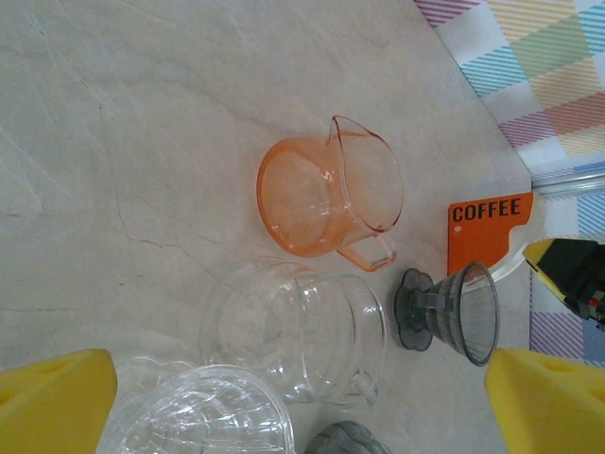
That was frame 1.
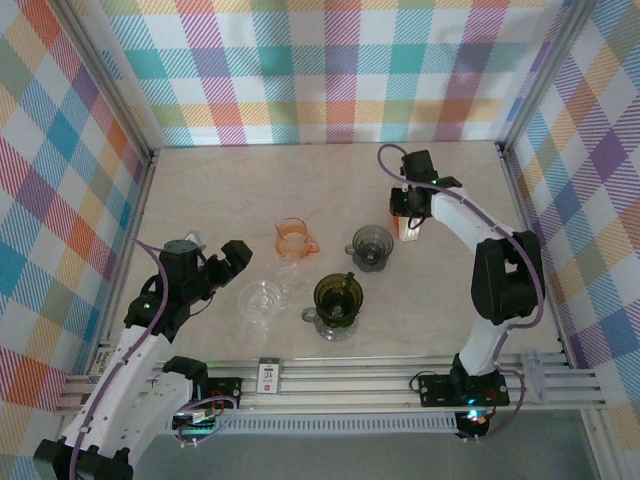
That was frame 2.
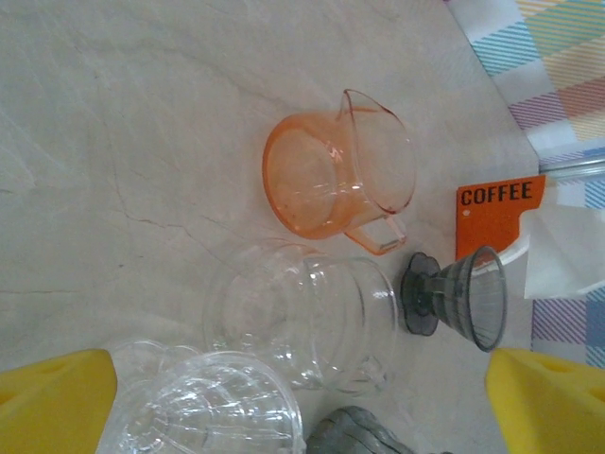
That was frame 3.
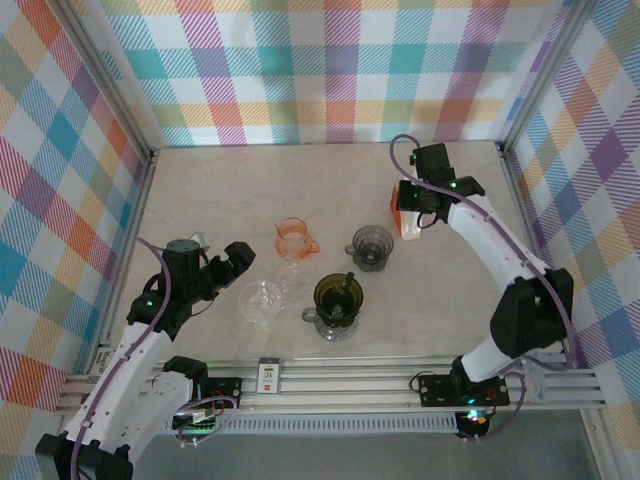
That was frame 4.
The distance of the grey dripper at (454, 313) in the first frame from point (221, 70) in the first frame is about 298 millimetres.
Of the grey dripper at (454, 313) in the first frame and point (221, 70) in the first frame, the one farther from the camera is the grey dripper at (454, 313) in the first frame.
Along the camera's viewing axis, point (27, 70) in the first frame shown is 203 millimetres out.
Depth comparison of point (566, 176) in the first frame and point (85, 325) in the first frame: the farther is point (566, 176) in the first frame.
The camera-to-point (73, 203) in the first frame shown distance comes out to 212 millimetres.
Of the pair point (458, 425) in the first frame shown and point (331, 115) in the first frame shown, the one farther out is point (458, 425) in the first frame shown.
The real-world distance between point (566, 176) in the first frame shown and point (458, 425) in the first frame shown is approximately 634 millimetres.
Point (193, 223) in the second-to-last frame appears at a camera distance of 247 millimetres.
